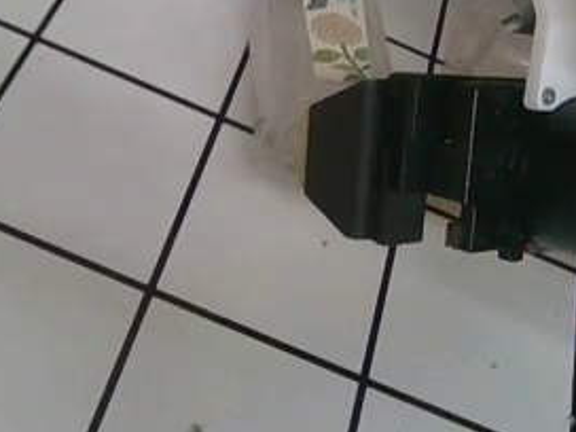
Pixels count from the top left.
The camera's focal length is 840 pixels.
Input: Is the point at (528, 229) nearer the camera than the point at (202, 329) is?
Output: Yes
Input: Need the farther of the point at (162, 119) and the point at (541, 208) from the camera. Answer in a sentence.
Output: That would be the point at (162, 119).
Input: Tell me which of the point at (123, 32) and the point at (1, 168) sits nearer to the lens. Tell me briefly.
Output: The point at (1, 168), it seems.
Input: Would you say the point at (344, 138) sits under 60cm away from the camera?
Output: Yes
Input: Next, the distance between the point at (541, 208) and the point at (528, 229). [cm] Tell me briefly.
Output: Looks like 1.2cm.
Input: distance between the point at (1, 168) and the point at (344, 138) in cm? Answer in a sentence.
Output: That's roughly 15.3cm.
